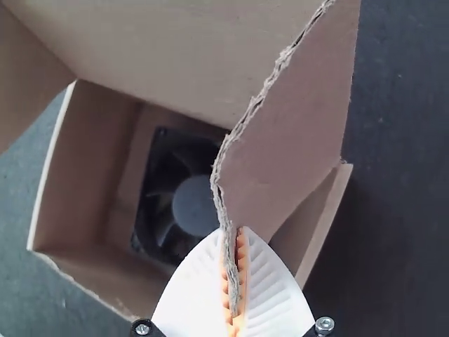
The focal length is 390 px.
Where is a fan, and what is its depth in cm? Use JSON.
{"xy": [177, 214], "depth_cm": 25.8}
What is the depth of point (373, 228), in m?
0.25
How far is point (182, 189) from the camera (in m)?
0.26
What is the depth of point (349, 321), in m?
0.25
